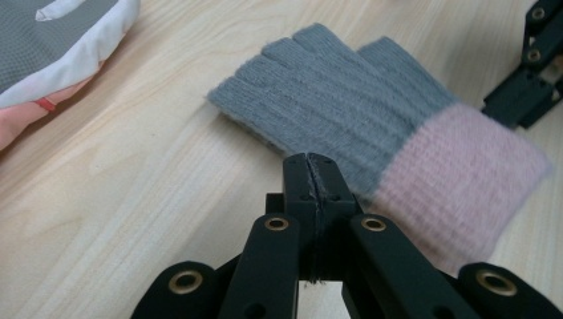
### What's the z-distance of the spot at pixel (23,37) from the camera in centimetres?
14

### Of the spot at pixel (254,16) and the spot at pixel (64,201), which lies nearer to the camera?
spot at pixel (64,201)

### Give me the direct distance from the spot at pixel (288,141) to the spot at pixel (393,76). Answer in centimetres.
8

